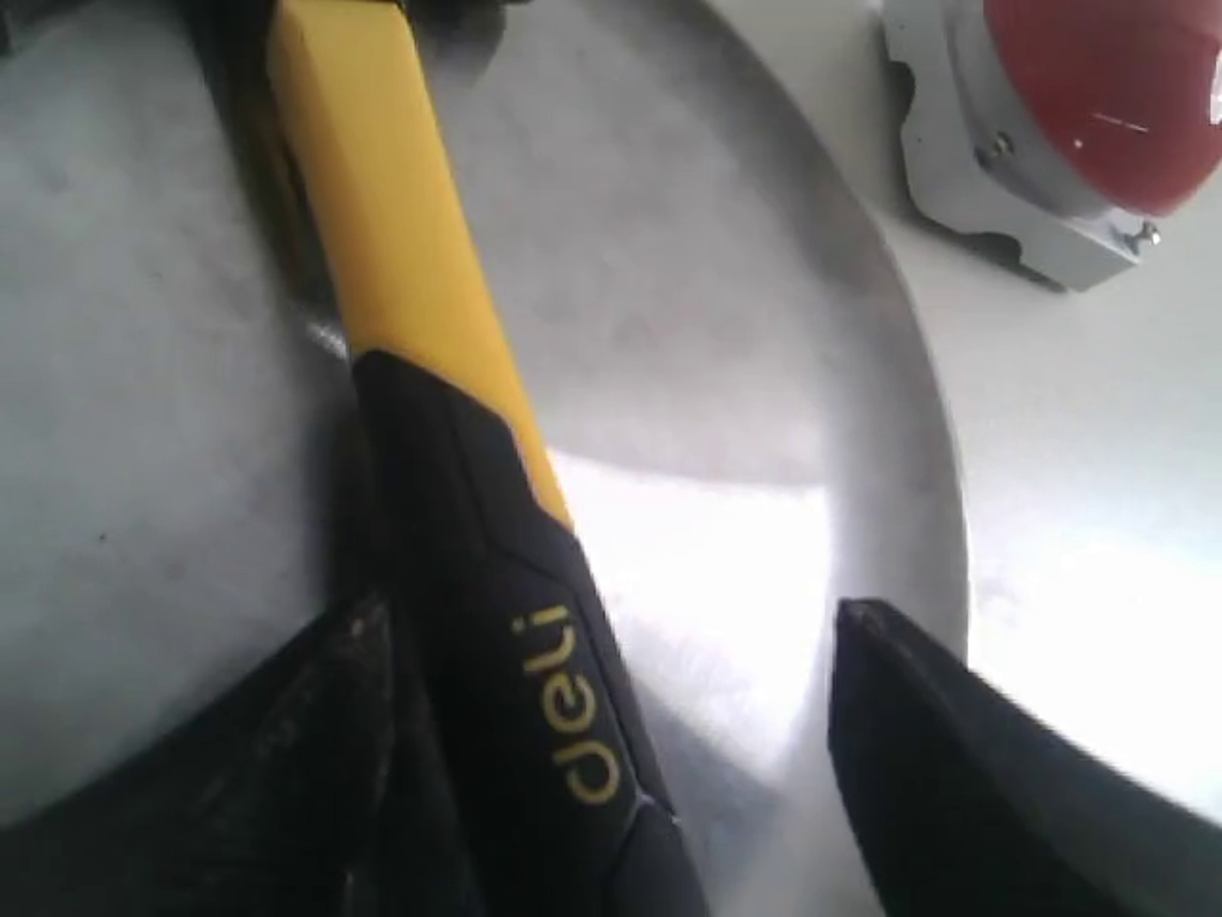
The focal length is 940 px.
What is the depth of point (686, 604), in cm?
17.9
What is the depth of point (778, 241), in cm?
22.8
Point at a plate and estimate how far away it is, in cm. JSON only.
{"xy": [745, 365], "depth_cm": 20.9}
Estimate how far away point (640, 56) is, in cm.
22.5
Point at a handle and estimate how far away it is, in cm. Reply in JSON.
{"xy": [411, 287], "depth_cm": 14.4}
